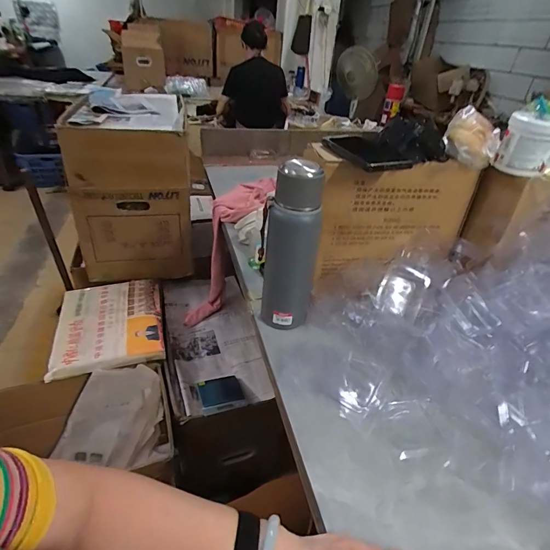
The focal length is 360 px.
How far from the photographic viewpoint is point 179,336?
43.25 inches

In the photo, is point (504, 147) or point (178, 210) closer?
point (504, 147)

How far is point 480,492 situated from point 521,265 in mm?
339

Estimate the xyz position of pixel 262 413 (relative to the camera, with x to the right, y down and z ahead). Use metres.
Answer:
(-0.032, 0.348, 0.897)

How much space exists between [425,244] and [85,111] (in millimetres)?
1020

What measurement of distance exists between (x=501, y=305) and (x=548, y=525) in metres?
0.281

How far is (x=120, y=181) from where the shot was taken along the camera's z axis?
1.010m

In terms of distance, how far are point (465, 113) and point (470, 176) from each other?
0.334 feet

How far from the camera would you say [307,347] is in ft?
1.898

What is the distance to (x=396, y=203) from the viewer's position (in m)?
0.623

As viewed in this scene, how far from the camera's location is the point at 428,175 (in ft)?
1.968

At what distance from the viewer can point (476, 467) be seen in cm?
44.4

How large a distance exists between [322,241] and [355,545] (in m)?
0.437

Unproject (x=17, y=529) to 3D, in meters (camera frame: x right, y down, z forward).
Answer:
(-0.180, 0.178, 0.251)

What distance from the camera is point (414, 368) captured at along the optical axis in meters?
0.535

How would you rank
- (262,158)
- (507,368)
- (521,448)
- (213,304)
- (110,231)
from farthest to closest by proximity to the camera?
(262,158) > (213,304) > (110,231) > (507,368) > (521,448)

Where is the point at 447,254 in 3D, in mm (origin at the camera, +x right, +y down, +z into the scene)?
(329, -39, 682)

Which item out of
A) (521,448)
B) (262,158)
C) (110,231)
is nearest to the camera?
(521,448)

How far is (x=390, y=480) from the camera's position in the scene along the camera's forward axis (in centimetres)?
42.7

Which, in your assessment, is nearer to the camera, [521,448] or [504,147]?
[521,448]

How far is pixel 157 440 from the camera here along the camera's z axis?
1.096 meters

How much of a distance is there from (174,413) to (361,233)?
603 millimetres

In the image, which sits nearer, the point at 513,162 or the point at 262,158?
the point at 513,162
